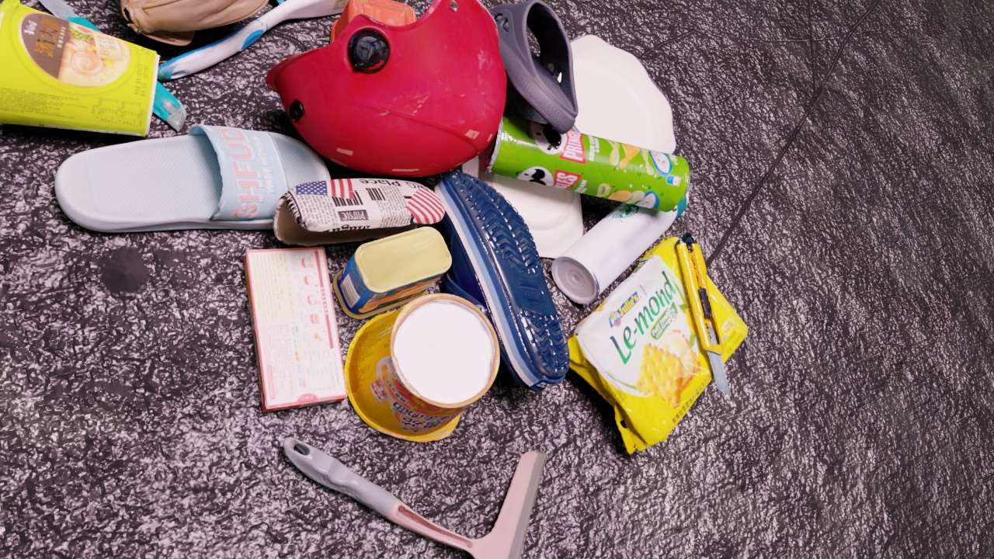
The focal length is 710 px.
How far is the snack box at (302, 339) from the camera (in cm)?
69.2
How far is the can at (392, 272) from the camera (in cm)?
72.3
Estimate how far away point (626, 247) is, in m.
0.847
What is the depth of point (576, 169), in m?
0.787
